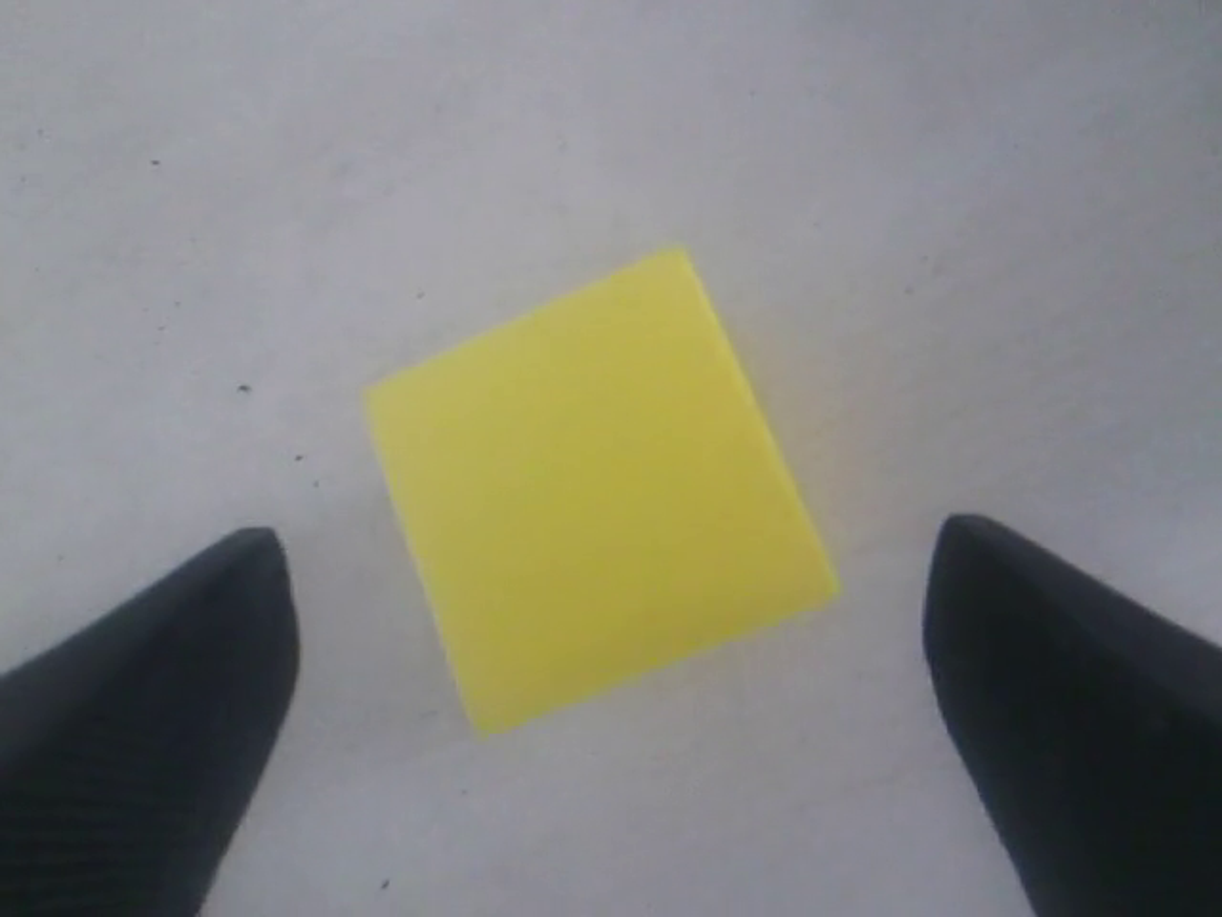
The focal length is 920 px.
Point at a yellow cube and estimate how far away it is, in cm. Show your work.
Location: (604, 520)
Edges: (521, 319), (660, 665)
Apparent size = sqrt((660 - 521)^2 + (665 - 319)^2) = 373 px
Actual size ≈ 5.8 cm
Depth = focal length * actual size / apparent size = 920 * 5.8 / 373 = 14.3 cm
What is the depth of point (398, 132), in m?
0.233
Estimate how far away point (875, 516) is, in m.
0.190
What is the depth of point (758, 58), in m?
0.215
